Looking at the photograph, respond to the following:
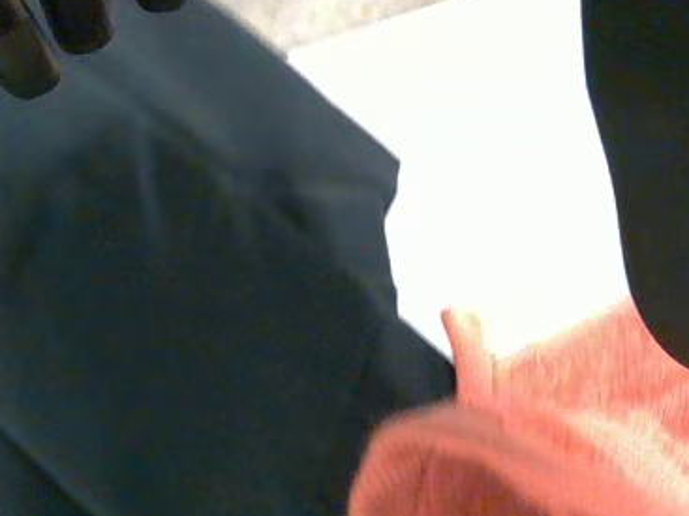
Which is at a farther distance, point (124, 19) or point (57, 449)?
point (124, 19)

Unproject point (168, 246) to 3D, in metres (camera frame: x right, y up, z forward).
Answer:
(-0.050, 0.003, 0.206)

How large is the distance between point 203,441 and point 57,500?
1.58 inches

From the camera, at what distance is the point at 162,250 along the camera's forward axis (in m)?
0.205

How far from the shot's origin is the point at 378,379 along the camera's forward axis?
20.7 cm

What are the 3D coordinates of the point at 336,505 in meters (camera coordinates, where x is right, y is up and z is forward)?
(-0.002, -0.065, 0.193)

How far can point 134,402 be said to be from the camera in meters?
0.190

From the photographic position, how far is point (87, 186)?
0.204 m

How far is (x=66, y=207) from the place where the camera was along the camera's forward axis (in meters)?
0.200

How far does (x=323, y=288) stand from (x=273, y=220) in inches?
1.00

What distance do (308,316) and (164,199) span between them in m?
0.054

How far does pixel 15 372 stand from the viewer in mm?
184

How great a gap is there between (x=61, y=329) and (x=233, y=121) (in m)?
0.089

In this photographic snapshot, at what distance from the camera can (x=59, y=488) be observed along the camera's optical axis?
0.185m

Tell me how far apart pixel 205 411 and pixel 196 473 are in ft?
0.053

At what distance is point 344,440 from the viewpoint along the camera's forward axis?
7.80 inches

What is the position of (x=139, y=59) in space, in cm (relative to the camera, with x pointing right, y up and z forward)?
(-6.8, 6.6, 24.1)

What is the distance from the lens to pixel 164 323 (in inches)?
7.80

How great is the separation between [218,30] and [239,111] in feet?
0.152
